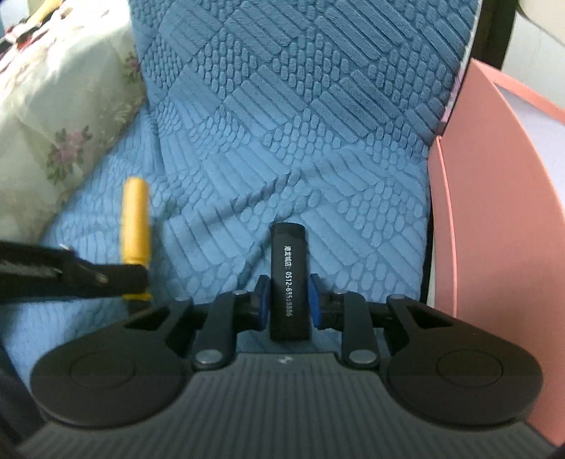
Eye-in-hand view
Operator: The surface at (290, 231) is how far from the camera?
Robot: 152 mm
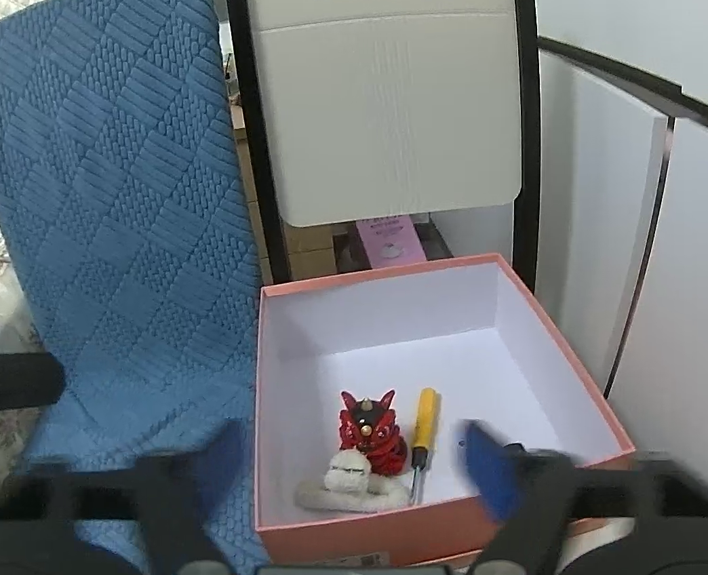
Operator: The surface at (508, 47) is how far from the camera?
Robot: 476 mm
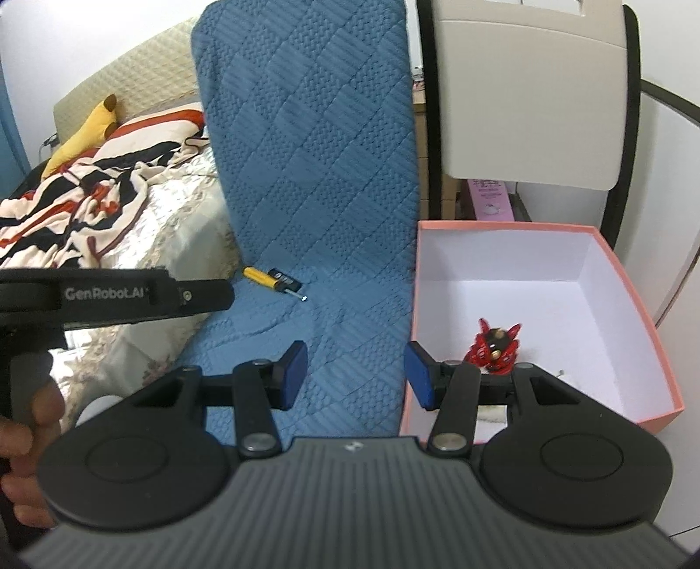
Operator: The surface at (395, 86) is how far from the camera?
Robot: 362 mm
